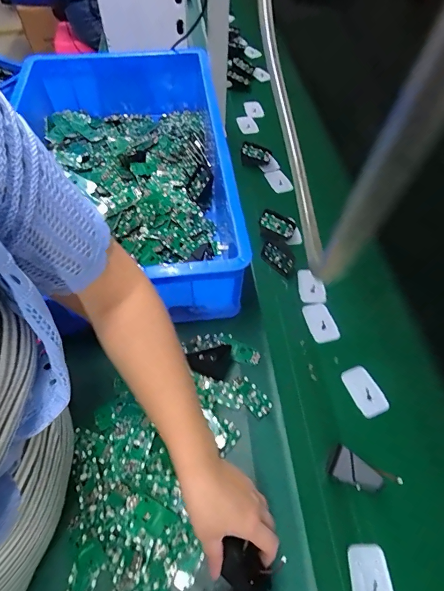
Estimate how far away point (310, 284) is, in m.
0.65
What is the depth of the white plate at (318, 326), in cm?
61.0
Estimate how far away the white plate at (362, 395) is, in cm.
54.2
